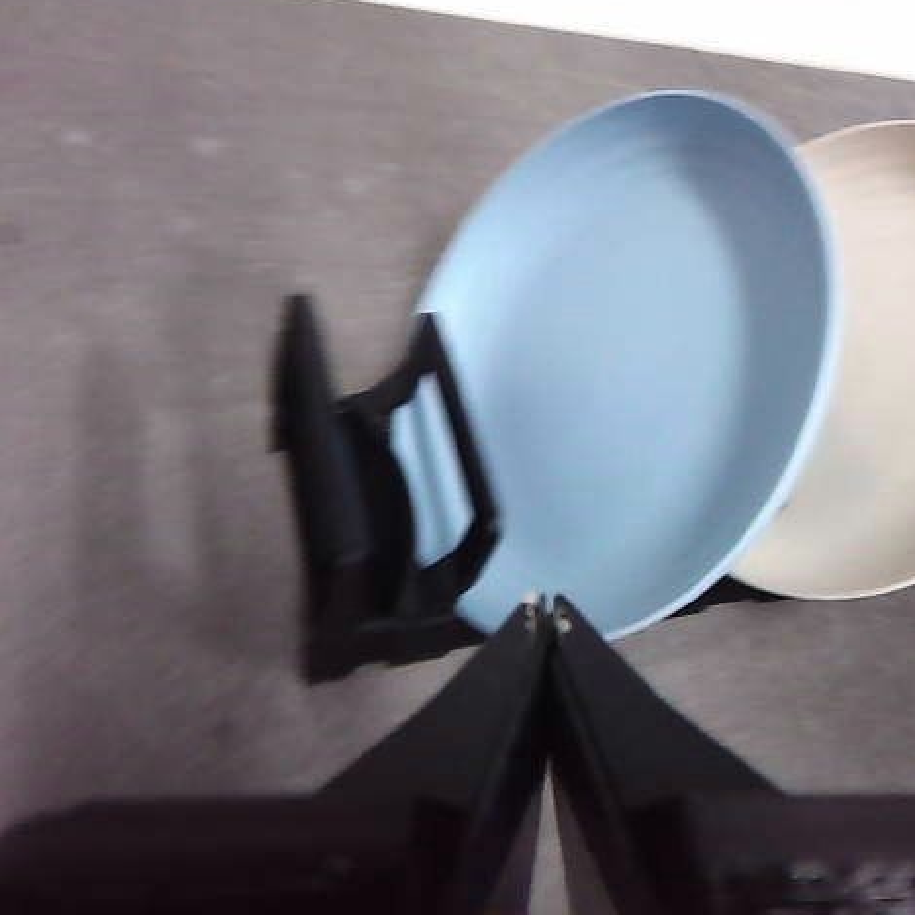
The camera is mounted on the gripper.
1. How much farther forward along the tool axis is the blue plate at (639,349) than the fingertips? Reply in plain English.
Ignoring sideways offset, the blue plate at (639,349) is ahead of the fingertips along the approach axis by 207 mm.
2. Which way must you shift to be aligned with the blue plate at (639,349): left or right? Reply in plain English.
Compared with the jaws, the blue plate at (639,349) is off to the right.
